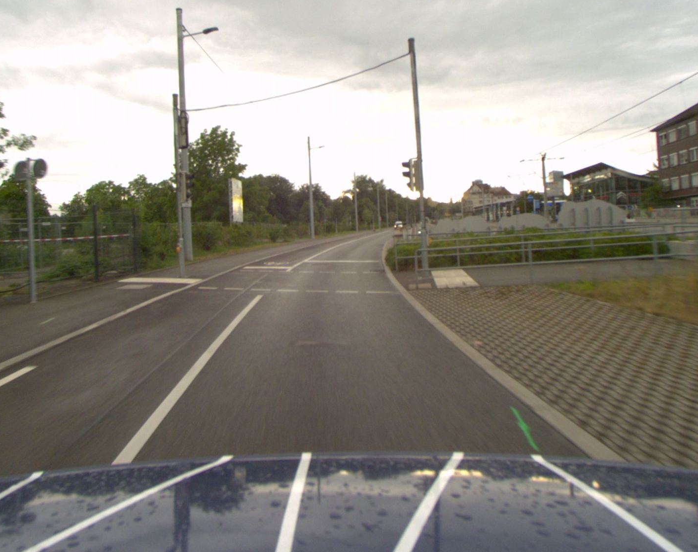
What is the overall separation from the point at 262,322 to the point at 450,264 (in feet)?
26.4

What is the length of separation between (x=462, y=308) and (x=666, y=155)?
87789 millimetres

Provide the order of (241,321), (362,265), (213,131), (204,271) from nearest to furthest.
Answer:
(241,321) → (204,271) → (362,265) → (213,131)

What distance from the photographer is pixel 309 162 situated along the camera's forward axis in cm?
4582

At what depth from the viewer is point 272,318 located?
8.11 meters

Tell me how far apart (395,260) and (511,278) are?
4059mm

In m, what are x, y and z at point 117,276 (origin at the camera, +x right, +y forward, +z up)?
(-6.98, 12.86, -0.02)

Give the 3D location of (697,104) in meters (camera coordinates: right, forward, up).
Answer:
(54.27, 73.70, 27.19)

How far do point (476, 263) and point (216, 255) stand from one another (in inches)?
555

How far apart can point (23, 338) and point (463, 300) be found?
7759 millimetres

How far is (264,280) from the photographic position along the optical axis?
13224 millimetres

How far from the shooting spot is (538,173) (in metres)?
43.9

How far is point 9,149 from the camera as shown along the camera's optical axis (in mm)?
16252

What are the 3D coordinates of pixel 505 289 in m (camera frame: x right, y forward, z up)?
(3.40, 10.47, -0.25)

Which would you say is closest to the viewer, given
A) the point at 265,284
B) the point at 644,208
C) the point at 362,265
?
the point at 265,284

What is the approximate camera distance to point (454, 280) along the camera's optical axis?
1244 cm

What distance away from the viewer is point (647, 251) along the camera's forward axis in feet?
44.1

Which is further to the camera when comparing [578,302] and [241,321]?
[578,302]

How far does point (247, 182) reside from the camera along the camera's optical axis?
5938 centimetres

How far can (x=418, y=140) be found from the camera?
12.0 metres

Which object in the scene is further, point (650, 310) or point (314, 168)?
point (314, 168)

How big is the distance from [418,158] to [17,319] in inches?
383
